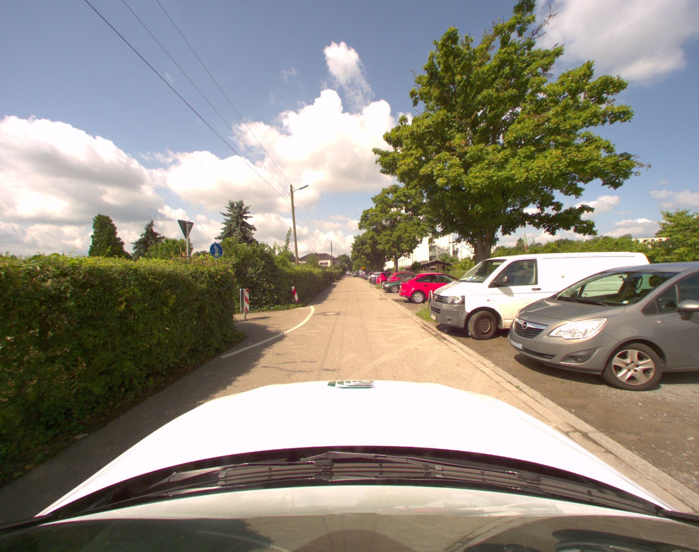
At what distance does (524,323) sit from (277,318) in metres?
7.33

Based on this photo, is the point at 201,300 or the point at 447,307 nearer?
the point at 201,300

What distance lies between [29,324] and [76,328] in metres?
0.65

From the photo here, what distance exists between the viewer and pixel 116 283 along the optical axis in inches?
129

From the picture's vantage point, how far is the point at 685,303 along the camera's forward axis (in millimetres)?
4222

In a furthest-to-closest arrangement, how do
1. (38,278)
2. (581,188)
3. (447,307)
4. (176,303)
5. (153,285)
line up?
(581,188) > (447,307) > (176,303) > (153,285) > (38,278)

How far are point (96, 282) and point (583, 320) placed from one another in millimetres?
5904

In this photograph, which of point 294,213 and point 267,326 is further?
point 294,213

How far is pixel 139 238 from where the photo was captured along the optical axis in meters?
39.0

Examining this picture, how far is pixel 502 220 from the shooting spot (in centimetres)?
837

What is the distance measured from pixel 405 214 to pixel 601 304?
24.7 metres

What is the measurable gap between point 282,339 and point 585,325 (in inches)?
223

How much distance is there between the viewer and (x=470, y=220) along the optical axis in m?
8.87

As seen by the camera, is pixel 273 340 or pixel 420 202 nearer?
pixel 273 340

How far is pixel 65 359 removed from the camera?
2914 mm

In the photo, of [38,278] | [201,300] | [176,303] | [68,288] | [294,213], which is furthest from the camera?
[294,213]

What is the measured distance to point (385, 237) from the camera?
79.4 ft

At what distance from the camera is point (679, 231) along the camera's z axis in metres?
12.8

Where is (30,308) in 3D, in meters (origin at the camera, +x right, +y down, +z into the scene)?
(-2.67, 0.27, 2.37)

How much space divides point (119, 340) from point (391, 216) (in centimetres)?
2231

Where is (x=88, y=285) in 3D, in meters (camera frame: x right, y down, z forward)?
(-2.74, 0.10, 2.97)

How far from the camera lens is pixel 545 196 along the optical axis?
8728 millimetres

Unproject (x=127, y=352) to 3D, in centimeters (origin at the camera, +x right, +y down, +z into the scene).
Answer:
(-268, 91, 344)
